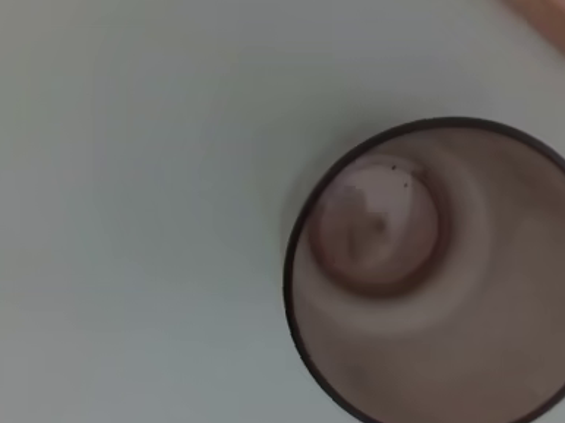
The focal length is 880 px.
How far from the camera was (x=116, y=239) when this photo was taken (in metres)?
0.278

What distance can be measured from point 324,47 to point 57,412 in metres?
0.143

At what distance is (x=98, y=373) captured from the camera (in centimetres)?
28.2

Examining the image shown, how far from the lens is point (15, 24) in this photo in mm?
272

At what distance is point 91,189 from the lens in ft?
0.909

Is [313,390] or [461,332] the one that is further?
[313,390]

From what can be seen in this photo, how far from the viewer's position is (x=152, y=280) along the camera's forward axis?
28.0 cm

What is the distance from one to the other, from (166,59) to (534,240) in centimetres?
12.4

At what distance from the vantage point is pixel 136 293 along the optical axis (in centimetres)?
28.0

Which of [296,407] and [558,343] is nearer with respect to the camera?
[558,343]

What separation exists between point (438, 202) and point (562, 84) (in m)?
0.052

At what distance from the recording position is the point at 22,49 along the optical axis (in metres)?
0.273

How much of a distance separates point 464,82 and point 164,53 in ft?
0.304

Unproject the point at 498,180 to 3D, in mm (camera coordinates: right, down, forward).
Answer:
(55, -8, 229)

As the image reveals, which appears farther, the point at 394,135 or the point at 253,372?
the point at 253,372

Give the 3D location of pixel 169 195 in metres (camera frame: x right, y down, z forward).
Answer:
(-0.036, -0.005, 0.278)

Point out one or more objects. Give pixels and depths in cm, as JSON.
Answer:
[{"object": "mauve cup", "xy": [447, 275], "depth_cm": 27.9}]

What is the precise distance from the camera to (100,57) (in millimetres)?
274
